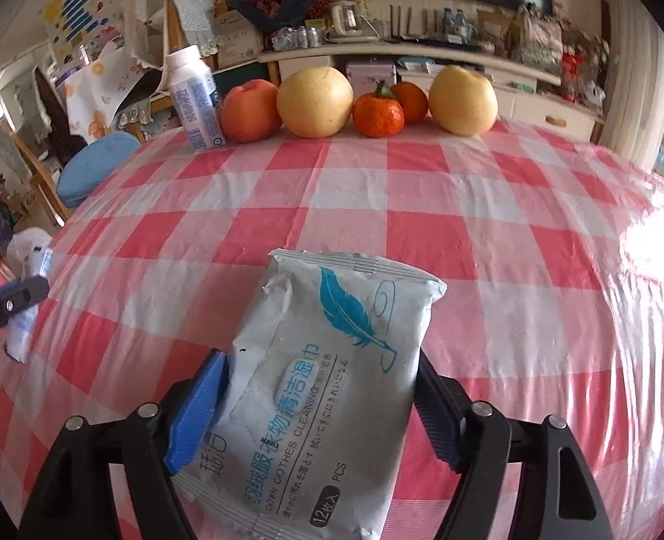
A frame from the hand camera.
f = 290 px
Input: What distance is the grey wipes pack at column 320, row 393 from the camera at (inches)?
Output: 4
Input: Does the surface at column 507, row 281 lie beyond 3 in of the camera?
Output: yes
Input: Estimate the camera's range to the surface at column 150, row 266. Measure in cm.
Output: 18
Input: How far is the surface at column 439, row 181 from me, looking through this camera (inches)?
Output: 8
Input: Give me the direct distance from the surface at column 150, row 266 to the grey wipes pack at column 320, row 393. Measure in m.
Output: 0.16
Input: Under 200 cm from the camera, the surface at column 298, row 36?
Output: yes
